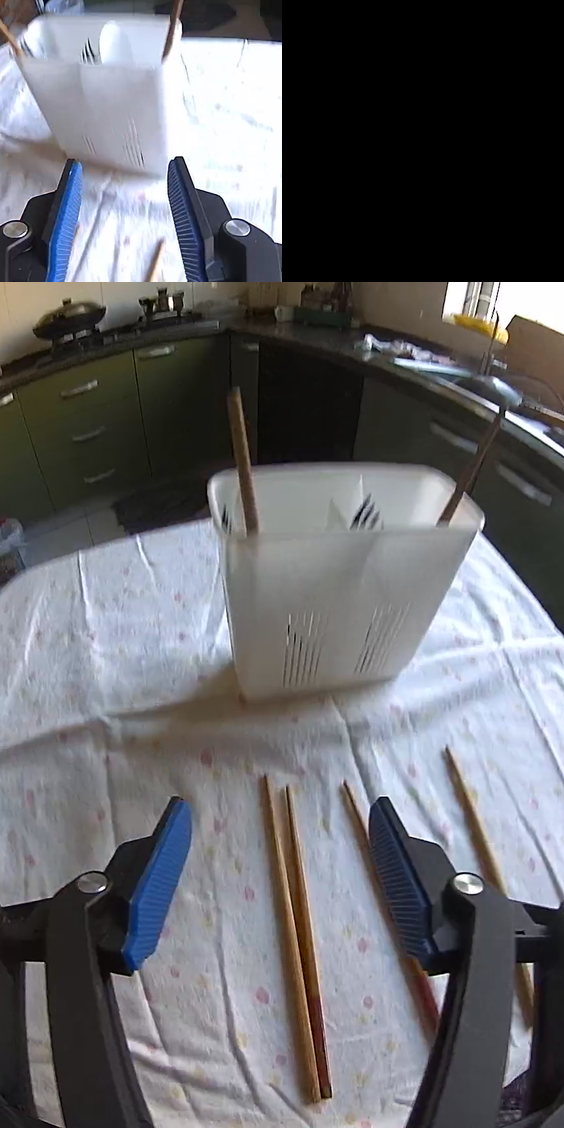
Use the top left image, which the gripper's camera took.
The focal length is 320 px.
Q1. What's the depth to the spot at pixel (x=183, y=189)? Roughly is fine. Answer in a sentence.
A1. The distance between the lens and the spot at pixel (x=183, y=189) is 10 centimeters.

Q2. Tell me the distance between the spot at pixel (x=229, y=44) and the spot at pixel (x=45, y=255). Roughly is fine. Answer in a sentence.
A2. The real-world distance between the spot at pixel (x=229, y=44) and the spot at pixel (x=45, y=255) is approximately 46 centimeters.

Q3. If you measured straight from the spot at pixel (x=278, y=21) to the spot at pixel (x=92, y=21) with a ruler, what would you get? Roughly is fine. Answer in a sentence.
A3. The segment joining the spot at pixel (x=278, y=21) and the spot at pixel (x=92, y=21) has a length of 132 centimeters.

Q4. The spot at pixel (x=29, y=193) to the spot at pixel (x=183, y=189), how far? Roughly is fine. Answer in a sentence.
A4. A straight line from the spot at pixel (x=29, y=193) to the spot at pixel (x=183, y=189) would be 29 centimeters long.

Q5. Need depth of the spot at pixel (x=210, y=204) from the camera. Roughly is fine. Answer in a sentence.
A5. The distance from the camera to the spot at pixel (x=210, y=204) comes out to 9 centimeters.

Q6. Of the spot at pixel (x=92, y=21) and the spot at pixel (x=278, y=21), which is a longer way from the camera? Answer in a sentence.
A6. Depth comparison of the spot at pixel (x=92, y=21) and the spot at pixel (x=278, y=21): the farther is the spot at pixel (x=278, y=21).

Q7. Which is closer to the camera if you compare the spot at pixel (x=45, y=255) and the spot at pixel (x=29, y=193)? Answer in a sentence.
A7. Between the spot at pixel (x=45, y=255) and the spot at pixel (x=29, y=193), the lens is nearest to the spot at pixel (x=45, y=255).

